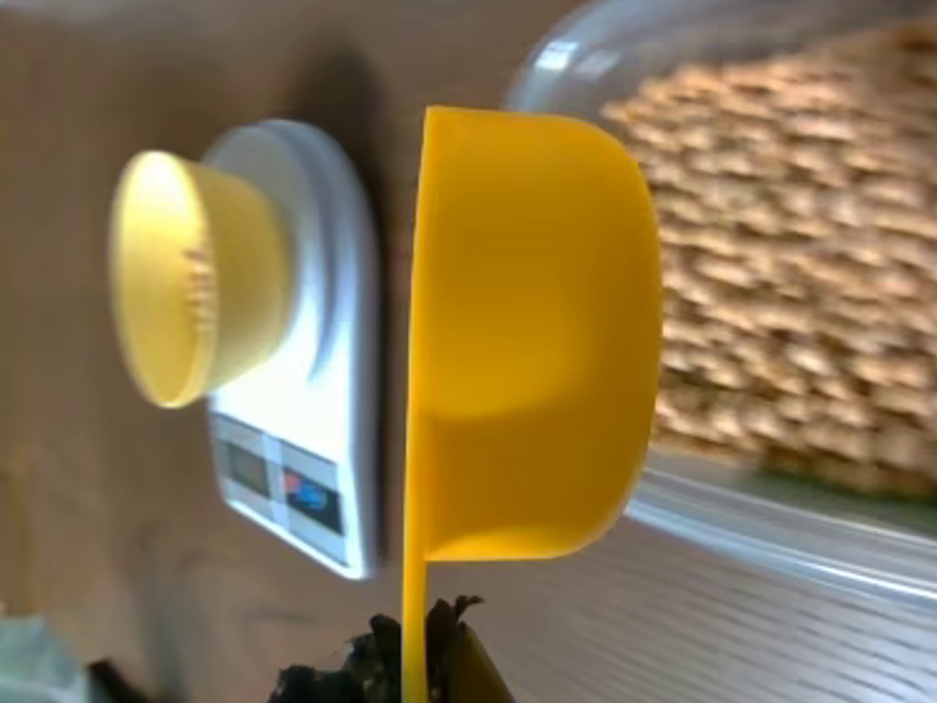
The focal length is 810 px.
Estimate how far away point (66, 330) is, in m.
0.840
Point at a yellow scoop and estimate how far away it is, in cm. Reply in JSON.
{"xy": [534, 287], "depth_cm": 9.7}
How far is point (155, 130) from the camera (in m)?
0.589
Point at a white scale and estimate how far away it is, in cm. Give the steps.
Pixel: (295, 410)
Endpoints: (290, 122), (298, 546)
Size in pixels = √((298 − 290)² + (546 − 122)²) = 424 px
True size ≈ 21.6 cm
Distance = focal length × true size / size in pixels = 810 × 21.6 / 424 = 41.3 cm
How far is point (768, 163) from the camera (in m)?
0.172
